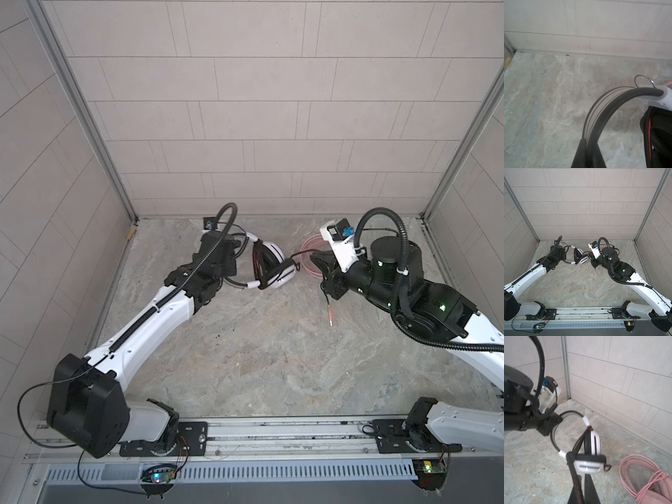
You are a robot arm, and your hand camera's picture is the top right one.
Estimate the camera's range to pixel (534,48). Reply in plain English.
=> Pixel (534,48) has a depth from the camera of 49.8 cm.
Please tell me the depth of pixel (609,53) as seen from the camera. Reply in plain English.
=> The distance from the camera to pixel (609,53) is 49.4 cm.
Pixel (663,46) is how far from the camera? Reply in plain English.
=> Seen from the camera, pixel (663,46) lies at a depth of 44.6 cm.
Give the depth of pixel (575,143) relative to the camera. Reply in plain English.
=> Measured from the camera, pixel (575,143) is 28.0 cm away.
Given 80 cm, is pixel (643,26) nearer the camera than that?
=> yes
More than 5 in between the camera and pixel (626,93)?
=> no
